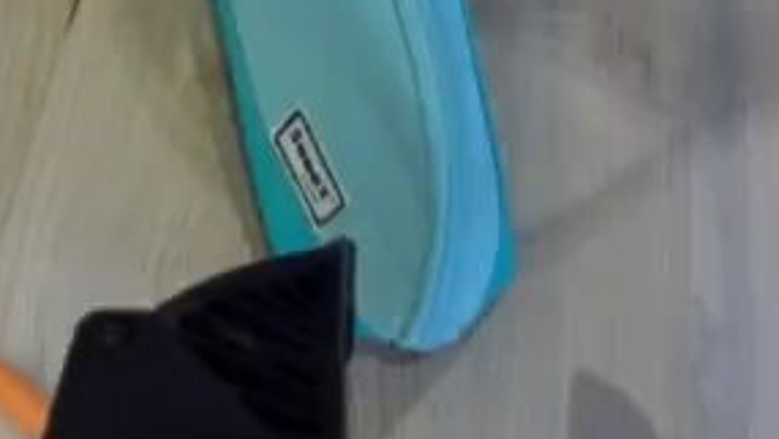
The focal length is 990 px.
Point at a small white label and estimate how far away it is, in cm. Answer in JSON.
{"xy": [298, 143], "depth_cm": 29.6}
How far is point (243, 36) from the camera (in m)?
0.32
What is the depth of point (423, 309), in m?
0.28
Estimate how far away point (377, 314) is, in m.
0.28
